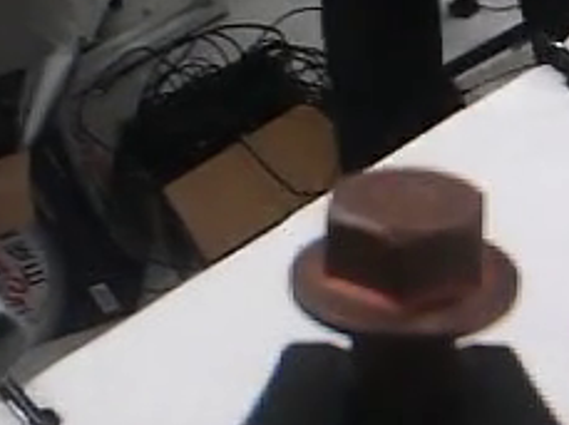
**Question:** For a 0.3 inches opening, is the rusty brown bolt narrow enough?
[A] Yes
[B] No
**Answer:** [B] No

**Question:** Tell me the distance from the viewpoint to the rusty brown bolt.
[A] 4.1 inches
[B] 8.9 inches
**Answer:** [A] 4.1 inches

